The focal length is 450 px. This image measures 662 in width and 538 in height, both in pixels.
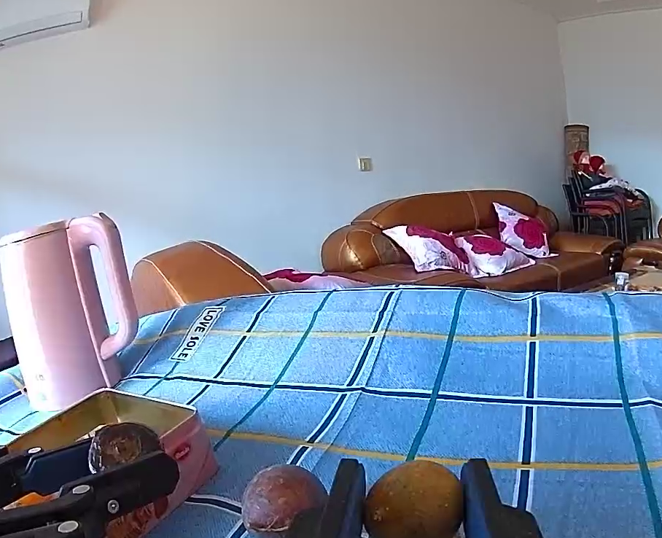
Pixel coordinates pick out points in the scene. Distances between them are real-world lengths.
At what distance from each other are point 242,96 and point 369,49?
3.196 ft

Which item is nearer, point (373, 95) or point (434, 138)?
point (373, 95)

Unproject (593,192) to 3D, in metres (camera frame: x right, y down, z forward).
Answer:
(2.224, -0.759, 3.389)

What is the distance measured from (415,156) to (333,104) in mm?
720

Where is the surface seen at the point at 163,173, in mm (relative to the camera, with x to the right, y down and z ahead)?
(-924, -547, 2317)

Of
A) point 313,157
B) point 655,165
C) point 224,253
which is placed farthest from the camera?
point 655,165

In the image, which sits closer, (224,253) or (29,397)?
(29,397)

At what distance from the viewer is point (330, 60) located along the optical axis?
2733 millimetres

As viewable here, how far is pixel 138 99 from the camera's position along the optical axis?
220.4 cm

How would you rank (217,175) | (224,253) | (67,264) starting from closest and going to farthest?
(67,264)
(224,253)
(217,175)

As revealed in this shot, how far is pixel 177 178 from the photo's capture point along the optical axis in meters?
2.35

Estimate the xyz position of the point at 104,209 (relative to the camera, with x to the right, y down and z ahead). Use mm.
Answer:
(-1213, -362, 2173)

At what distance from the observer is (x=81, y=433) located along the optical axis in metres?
0.34

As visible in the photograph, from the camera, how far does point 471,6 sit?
3.26 metres

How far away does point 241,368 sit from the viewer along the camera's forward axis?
0.45m

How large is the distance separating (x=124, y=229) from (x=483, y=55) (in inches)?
119.41

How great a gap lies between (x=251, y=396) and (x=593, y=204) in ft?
12.46

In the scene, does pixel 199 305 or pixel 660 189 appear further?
pixel 660 189

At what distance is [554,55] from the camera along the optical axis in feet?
12.47

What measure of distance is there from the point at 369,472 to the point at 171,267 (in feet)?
4.03

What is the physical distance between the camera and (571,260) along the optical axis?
2.73m

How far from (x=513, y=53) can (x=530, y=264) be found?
224.7 cm

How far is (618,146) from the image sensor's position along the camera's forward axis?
3.53m
